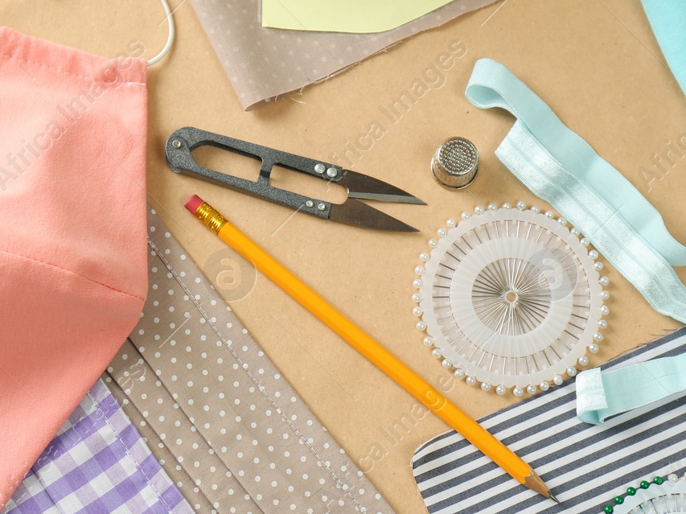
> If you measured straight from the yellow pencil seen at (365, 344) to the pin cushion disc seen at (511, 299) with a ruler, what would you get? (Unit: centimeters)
5.7 cm or so.
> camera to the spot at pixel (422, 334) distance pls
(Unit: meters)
Approximately 0.408 m.
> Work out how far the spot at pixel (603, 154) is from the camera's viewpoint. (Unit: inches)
Approximately 16.8 in.
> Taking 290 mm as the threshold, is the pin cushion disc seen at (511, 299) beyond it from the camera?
Yes.
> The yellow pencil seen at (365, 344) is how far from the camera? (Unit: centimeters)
The yellow pencil seen at (365, 344) sits about 40.1 cm away.
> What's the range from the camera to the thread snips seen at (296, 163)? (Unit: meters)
I'd say 0.417 m.
